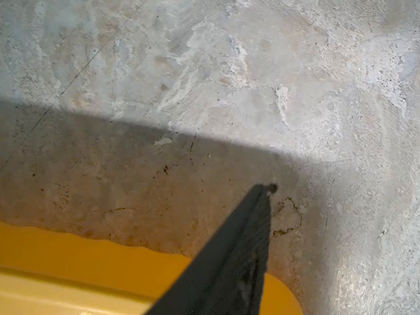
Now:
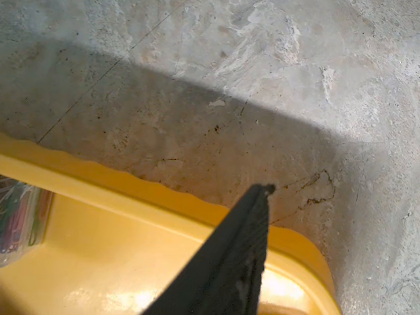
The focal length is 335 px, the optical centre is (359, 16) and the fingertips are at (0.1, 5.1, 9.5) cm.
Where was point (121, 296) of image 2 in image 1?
out of view
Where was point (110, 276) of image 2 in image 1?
out of view
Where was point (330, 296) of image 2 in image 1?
out of view
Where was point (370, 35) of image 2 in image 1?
[324, 44]
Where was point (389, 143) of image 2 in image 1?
[356, 159]
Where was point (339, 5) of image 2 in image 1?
[286, 16]
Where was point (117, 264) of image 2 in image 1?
out of view
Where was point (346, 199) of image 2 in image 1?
[314, 225]
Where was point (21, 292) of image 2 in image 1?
out of view
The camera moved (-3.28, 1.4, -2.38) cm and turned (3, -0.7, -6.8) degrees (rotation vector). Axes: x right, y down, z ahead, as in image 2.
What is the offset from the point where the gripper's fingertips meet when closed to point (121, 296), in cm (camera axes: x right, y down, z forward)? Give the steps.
Match in image 1: out of view, so can't triangulate
Depth ≈ 21.3 cm
Right of the camera ≈ -15.2 cm
Down from the camera ≈ 16.7 cm
Offset = (right, down, depth) − fingertips = (-15.2, 16.7, 21.3) − (0.1, 5.1, 9.5) = (-15.3, 11.6, 11.8) cm
Between the fingers? no
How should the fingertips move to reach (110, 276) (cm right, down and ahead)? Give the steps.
Match in image 1: out of view, so can't triangulate
Depth ≈ 21.4 cm
Right of the camera ≈ -16.1 cm
Down from the camera ≈ 15.6 cm
Offset = (right, down, depth) − fingertips = (-16.1, 15.6, 21.4) − (0.1, 5.1, 9.5) = (-16.2, 10.5, 11.9) cm
Between the fingers? no
